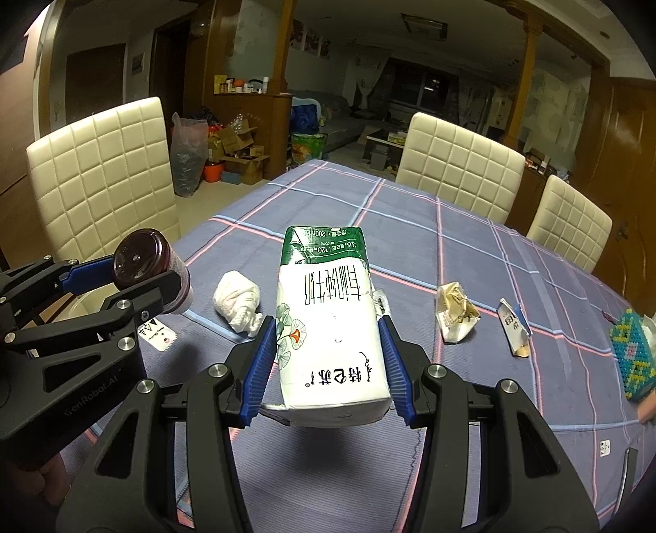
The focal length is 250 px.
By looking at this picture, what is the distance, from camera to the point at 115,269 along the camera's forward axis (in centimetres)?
11.1

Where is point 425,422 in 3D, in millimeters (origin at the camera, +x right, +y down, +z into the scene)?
(30, 49, 62)

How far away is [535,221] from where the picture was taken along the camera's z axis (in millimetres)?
613

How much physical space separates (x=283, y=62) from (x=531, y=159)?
238.4 cm

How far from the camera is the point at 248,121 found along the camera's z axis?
6.785 feet

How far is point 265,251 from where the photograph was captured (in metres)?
0.324

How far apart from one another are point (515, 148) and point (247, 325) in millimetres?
2216

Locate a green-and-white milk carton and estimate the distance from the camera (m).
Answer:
[328,316], 0.108 m

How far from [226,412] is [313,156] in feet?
9.270

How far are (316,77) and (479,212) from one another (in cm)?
446.2

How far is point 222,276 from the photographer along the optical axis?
27.8cm

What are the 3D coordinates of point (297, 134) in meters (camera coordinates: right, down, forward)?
(-0.315, -1.377, 2.456)

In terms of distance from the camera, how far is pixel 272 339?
107 mm

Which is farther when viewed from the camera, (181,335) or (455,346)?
(455,346)

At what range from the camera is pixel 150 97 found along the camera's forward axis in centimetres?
221.0

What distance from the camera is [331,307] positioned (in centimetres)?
11.1

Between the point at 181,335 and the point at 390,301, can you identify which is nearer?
the point at 181,335

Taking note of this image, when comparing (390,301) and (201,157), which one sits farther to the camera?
(201,157)
